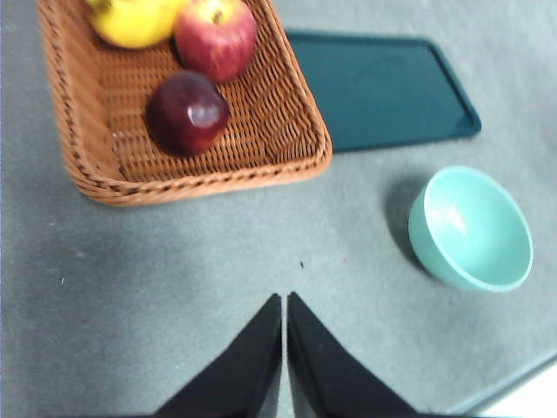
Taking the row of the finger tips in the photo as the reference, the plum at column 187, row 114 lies above it.
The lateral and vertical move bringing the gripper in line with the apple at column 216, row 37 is 5.7 cm to the left and 8.9 cm up.
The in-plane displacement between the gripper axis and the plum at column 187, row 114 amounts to 7.2 cm to the left and 3.5 cm up.
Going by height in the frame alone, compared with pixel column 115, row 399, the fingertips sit higher.
